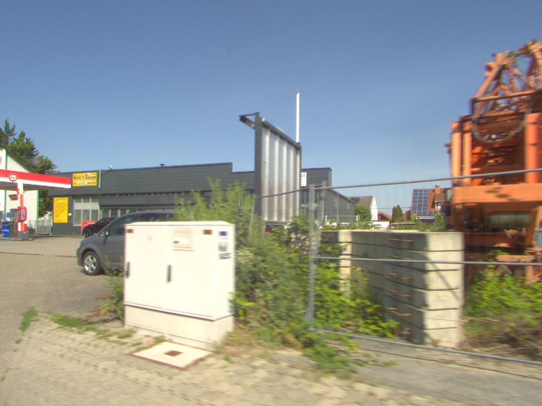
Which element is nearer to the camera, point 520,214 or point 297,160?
point 520,214

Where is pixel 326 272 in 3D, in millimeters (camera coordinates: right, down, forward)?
(943, 1163, 6337)

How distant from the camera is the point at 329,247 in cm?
782

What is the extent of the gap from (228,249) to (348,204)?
38.6 m

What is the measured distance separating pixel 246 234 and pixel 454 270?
2.77 metres

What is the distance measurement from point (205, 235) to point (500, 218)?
3.64 metres

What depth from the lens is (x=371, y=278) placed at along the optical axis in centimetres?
653

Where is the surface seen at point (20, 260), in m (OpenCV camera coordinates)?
(-8.41, 1.86, 12.09)

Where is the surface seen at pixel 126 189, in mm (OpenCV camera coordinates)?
(-13500, -1155, 33989)

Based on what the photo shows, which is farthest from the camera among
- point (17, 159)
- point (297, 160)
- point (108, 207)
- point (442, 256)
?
point (17, 159)

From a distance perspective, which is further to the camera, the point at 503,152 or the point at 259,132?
the point at 259,132

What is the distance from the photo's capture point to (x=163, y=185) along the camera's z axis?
107ft

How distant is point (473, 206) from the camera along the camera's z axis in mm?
5182

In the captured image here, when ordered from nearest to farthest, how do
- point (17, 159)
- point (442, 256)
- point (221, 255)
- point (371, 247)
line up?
point (221, 255), point (442, 256), point (371, 247), point (17, 159)

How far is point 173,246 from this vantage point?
4.54 metres

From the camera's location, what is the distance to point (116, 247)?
895 cm

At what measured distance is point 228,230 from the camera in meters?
4.39

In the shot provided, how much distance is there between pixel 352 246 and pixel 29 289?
22.0 feet

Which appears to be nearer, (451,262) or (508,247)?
(451,262)

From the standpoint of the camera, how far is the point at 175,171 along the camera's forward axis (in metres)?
32.3

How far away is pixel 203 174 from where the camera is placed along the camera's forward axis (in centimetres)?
3136

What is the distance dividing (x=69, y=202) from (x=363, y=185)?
3849 cm

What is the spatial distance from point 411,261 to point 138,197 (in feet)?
97.5
